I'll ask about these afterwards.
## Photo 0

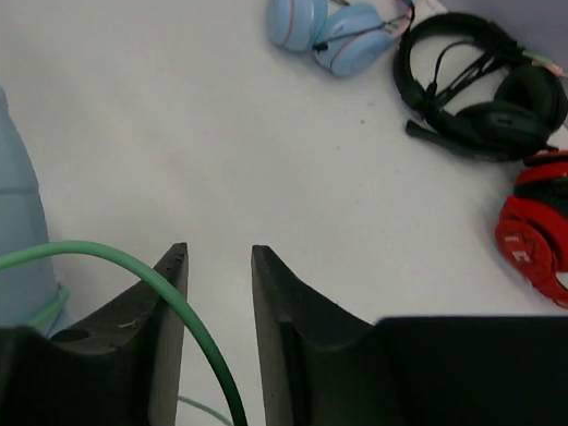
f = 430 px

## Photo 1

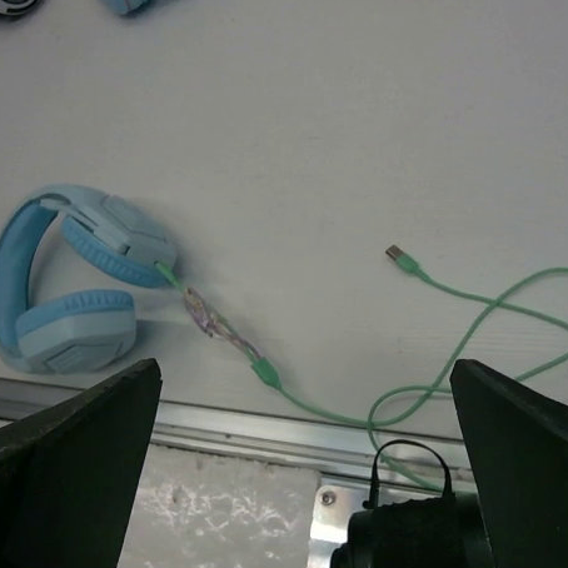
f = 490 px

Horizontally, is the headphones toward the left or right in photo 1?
left
